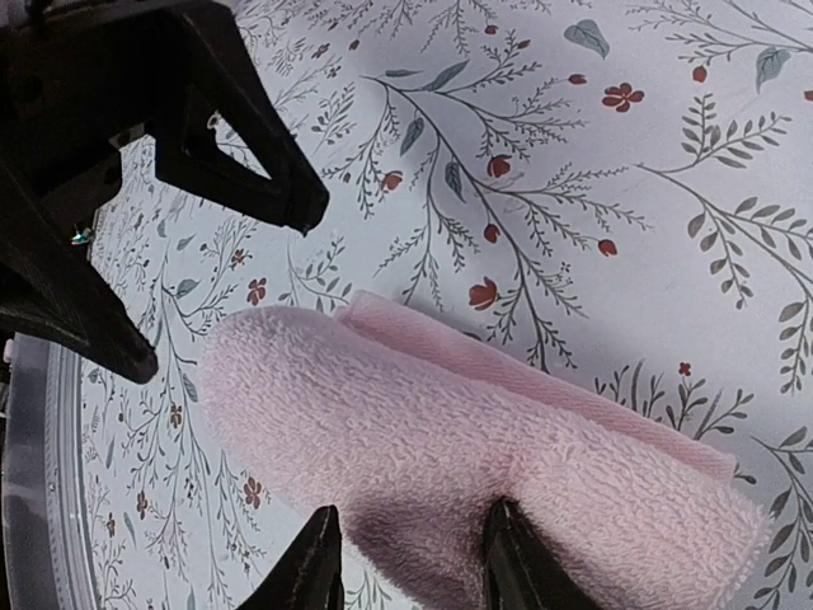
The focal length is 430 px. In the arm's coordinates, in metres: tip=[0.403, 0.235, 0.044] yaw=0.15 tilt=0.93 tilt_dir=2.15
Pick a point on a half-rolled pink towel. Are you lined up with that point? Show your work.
Half-rolled pink towel: pixel (388, 323)
Going straight down, the gripper lands at: (414, 523)
Error right in the picture ≈ -0.026 m
Error up in the picture ≈ 0.064 m
Picture right, in the arm's axes = (cos(yaw), sin(yaw)) = (cos(0.15), sin(0.15)) = (0.989, 0.149)
Picture up, in the arm's axes = (-sin(yaw), cos(yaw)) = (-0.149, 0.989)
Move = error right * picture right + error up * picture up = -0.026 * (0.989, 0.149) + 0.064 * (-0.149, 0.989) = (-0.035, 0.059) m
Goal = tip + move = (0.403, 0.235) + (-0.035, 0.059) = (0.368, 0.294) m
Length of the move = sqrt((-0.035)^2 + 0.059^2) = 0.069 m
Lined up (within 0.02 m)? 0.069 >= 0.02, so no
